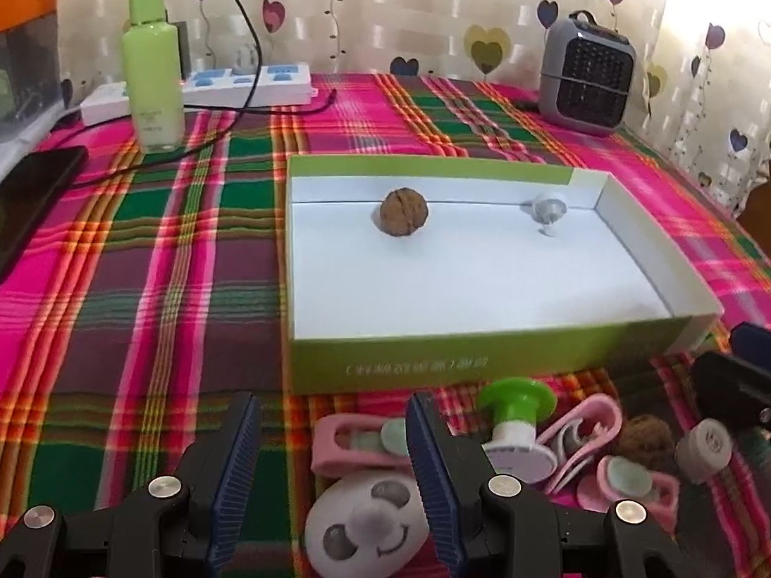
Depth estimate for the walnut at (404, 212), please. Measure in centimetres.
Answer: About 24.3 centimetres
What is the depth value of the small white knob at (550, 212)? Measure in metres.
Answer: About 0.262 metres
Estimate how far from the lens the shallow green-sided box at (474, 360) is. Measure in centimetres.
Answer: About 16.8 centimetres
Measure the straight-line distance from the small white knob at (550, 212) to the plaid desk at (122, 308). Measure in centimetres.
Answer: About 26.8 centimetres
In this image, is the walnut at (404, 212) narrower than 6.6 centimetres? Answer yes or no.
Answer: Yes
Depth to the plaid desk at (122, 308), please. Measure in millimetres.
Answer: About 209 millimetres
